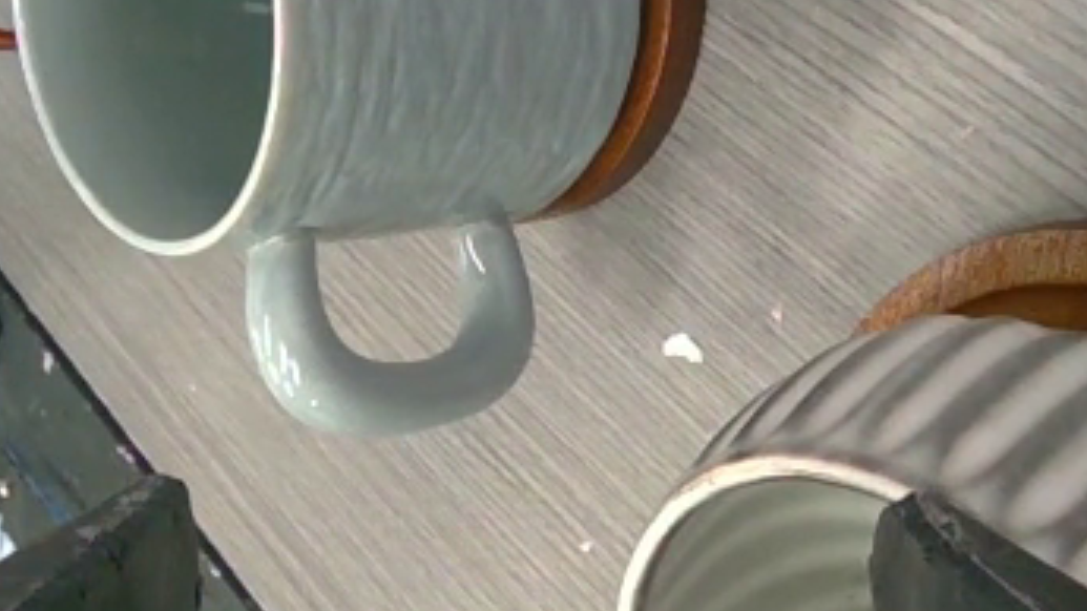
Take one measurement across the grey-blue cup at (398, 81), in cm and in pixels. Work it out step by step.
Physical size ~ 11.9 cm
Endpoints: (29, 81), (625, 81)
Apparent size = 625 - 29 = 596 px
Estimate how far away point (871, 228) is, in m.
0.26
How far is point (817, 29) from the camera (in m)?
0.26
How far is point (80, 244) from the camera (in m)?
0.47
